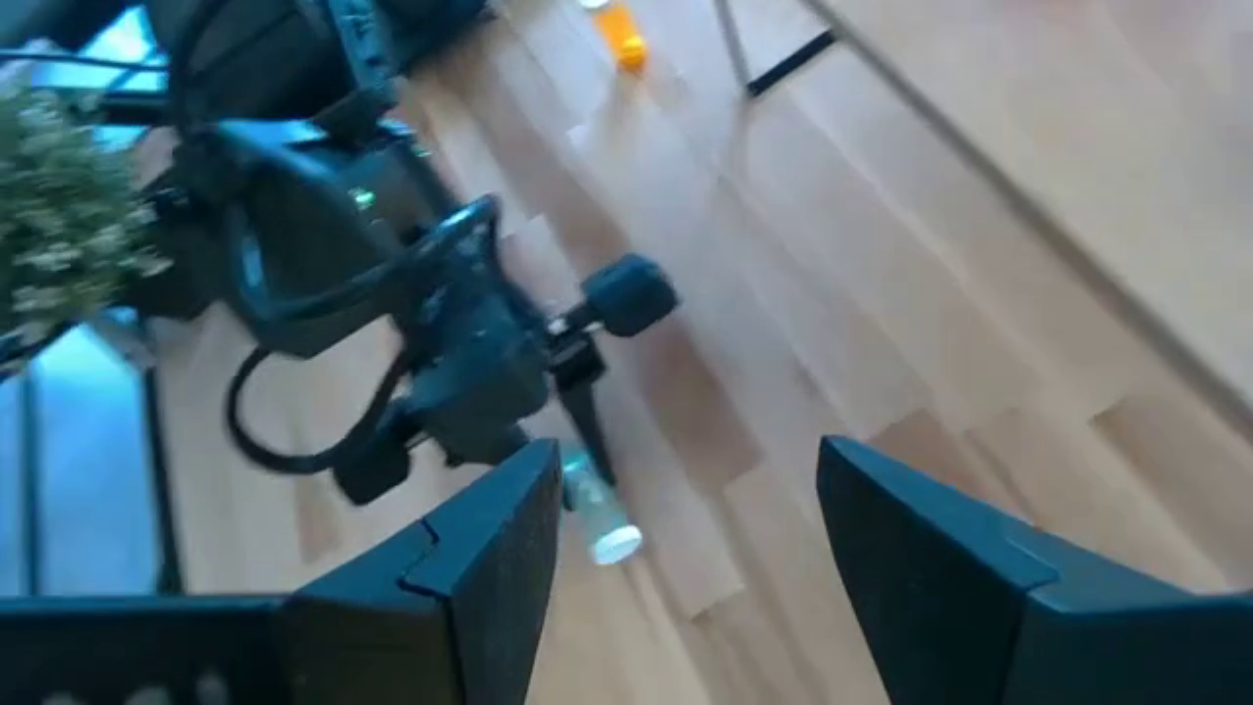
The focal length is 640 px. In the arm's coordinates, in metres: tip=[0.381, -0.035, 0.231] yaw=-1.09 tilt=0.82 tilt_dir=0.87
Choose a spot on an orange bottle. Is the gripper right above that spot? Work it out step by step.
Orange bottle: at (615, 28)
Spot straight below the gripper: (840, 555)
Error right in the image ≈ -0.103 m
Error up in the image ≈ 0.343 m
Image right, in the arm's axes = (cos(yaw), sin(yaw)) = (cos(-1.09), sin(-1.09)) = (0.462, -0.887)
Image up, in the arm's axes = (-sin(yaw), cos(yaw)) = (0.887, 0.462)
Move = error right × image right + error up × image up = -0.103 × (0.462, -0.887) + 0.343 × (0.887, 0.462) = (0.257, 0.250) m
Target = tip + move = (0.381, -0.035) + (0.257, 0.250) = (0.638, 0.215) m
Length of the move = √(0.257² + 0.250²) = 0.359 m
Lined up (within 0.02 m)? 0.359 ≥ 0.02, so no
